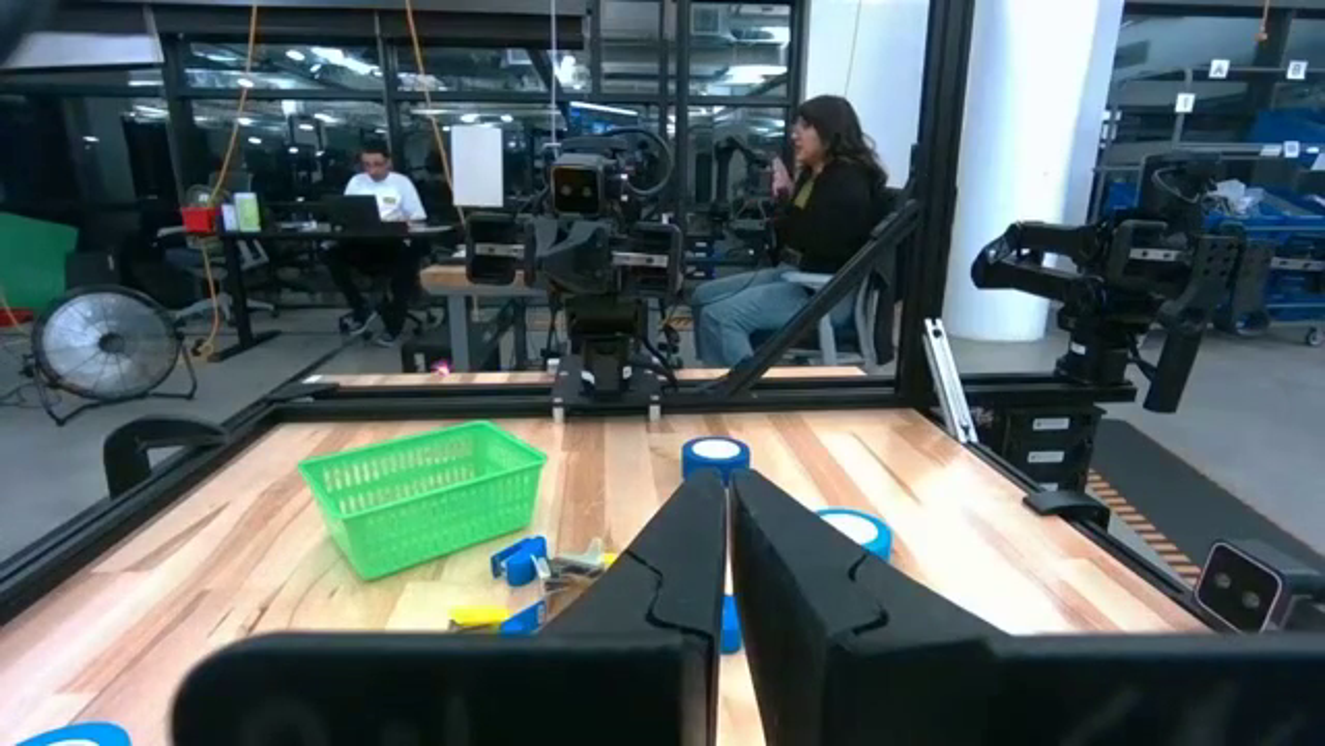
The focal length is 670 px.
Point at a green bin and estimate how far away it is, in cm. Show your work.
Location: (429, 504)
Edges: (327, 522), (540, 469)
Span in pixels = √((540 - 327)² + (522 - 469)²) = 219 px
Actual span ≈ 14.3 cm
Distance from the camera = focal length · actual span / span in pixels = 670 · 14.3 / 219 = 43.7 cm
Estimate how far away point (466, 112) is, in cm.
453.2
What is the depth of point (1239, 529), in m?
2.195
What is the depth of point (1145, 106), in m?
4.478
